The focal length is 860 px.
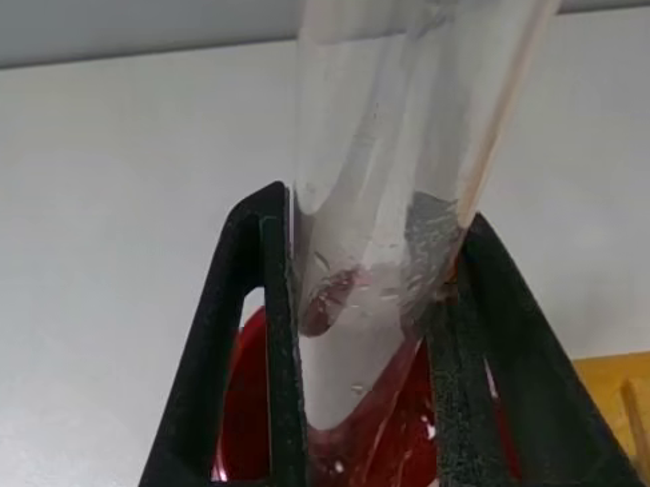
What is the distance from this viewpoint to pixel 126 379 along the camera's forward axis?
30.6cm

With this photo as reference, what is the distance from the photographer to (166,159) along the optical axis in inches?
13.79

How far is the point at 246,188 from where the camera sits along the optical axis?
1.127ft

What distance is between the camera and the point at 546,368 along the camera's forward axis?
9.5 centimetres

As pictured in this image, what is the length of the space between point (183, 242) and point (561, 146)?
0.510ft

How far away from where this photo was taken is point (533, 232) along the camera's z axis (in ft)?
1.09

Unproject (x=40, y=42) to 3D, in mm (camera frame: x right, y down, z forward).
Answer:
(-123, -87, 365)

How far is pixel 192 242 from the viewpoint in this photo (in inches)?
13.10

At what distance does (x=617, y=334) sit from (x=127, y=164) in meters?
0.20

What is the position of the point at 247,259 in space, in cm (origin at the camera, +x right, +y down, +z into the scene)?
(-1.1, 0.2, 11.9)

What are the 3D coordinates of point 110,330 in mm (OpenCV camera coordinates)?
(-80, 32, 316)

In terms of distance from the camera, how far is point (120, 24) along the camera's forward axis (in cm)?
36.0

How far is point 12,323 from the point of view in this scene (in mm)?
317

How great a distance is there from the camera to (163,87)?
0.37m
